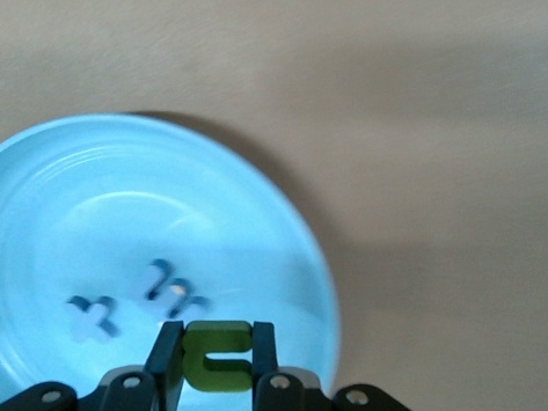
**Question:** how far away is the dark green letter @ (198, 357) from the camera in this shot
1. 0.094 m
2. 0.227 m
3. 0.146 m
4. 0.061 m
**Answer:** 3

**Question:** Pixel (20, 373) closer than pixel (278, 112)?
1. Yes
2. No
**Answer:** 2

**Question:** What depth does the camera see the blue plate @ (9, 213) at?
1. 0.793 m
2. 0.216 m
3. 0.413 m
4. 0.112 m
**Answer:** 2

**Question:** pixel (274, 58) vs pixel (504, 365), which is further away
1. pixel (504, 365)
2. pixel (274, 58)
**Answer:** 1

